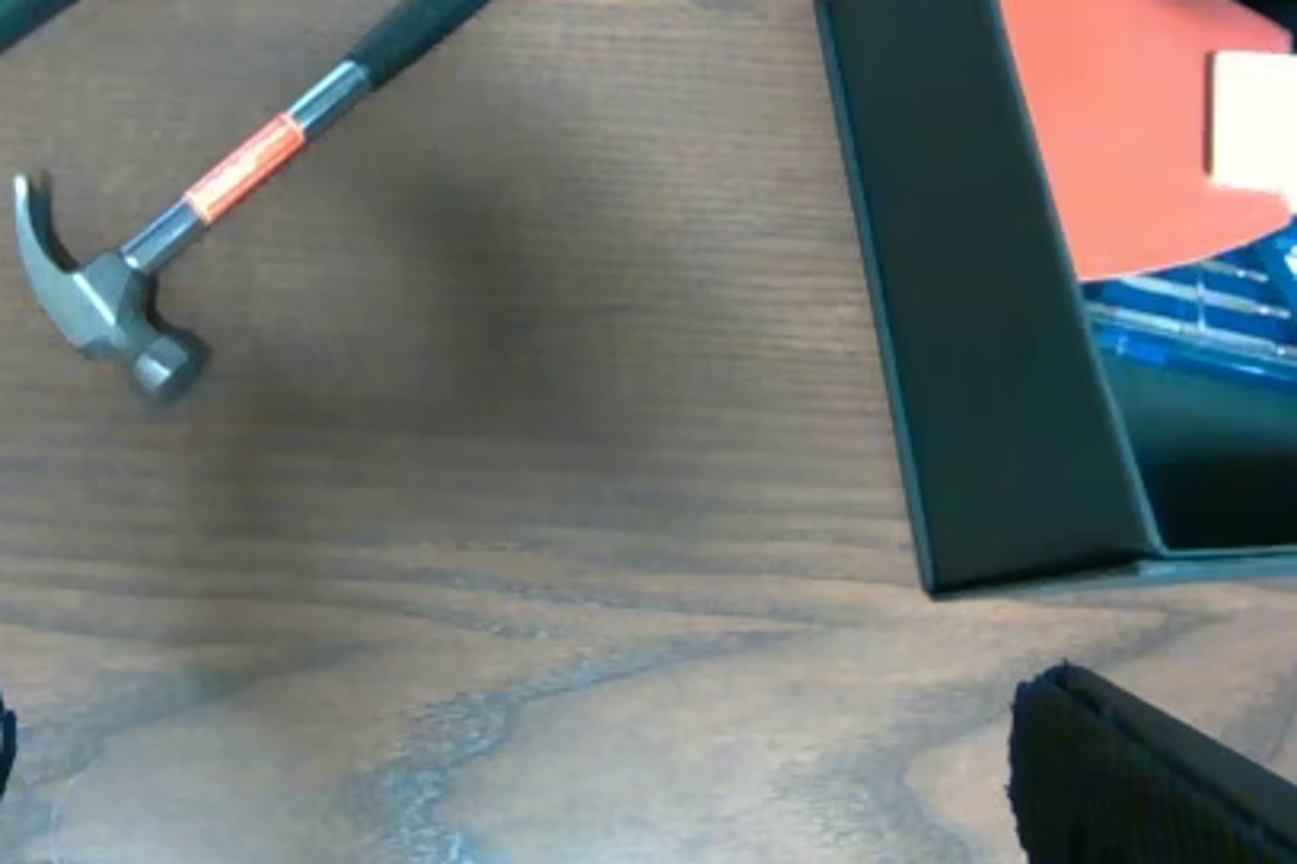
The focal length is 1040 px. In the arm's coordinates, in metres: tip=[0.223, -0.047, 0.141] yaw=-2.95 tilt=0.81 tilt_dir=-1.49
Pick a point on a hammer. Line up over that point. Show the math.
Hammer: at (94, 298)
Where the gripper would land: (426, 719)
Gap right in the picture ≈ -0.084 m
Gap up in the picture ≈ 0.094 m
Picture right, in the arm's axes = (cos(yaw), sin(yaw)) = (cos(-2.95), sin(-2.95)) = (-0.982, -0.190)
Picture up, in the arm's axes = (-sin(yaw), cos(yaw)) = (0.190, -0.982)
Move = gap right × picture right + gap up × picture up = -0.084 × (-0.982, -0.190) + 0.094 × (0.190, -0.982) = (0.100, -0.076) m
Goal = tip + move = (0.223, -0.047) + (0.100, -0.076) = (0.323, -0.123) m
Distance to move = √(0.100² + (-0.076)²) = 0.126 m
Lined up to begin with (within 0.02 m)? 0.126 ≥ 0.02, so no
